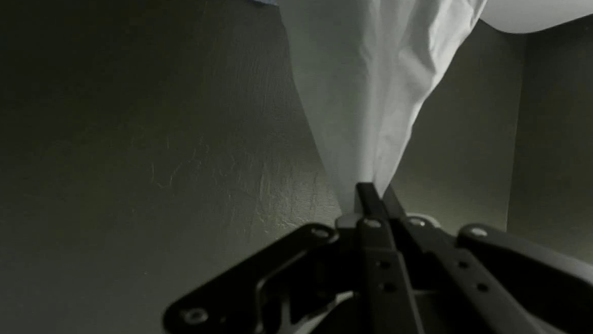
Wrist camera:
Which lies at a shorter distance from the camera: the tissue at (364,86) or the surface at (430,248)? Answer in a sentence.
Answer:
From the camera's viewpoint, the closer of the tissue at (364,86) and the surface at (430,248) is the surface at (430,248).
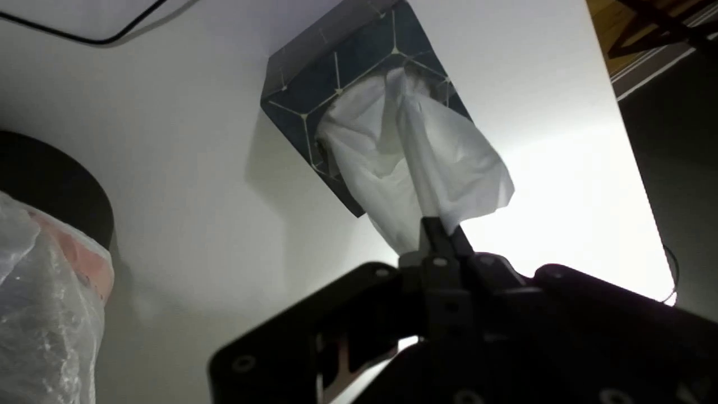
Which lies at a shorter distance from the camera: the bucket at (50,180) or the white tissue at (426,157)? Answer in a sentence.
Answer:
From the camera's viewpoint, the closer of the bucket at (50,180) and the white tissue at (426,157) is the white tissue.
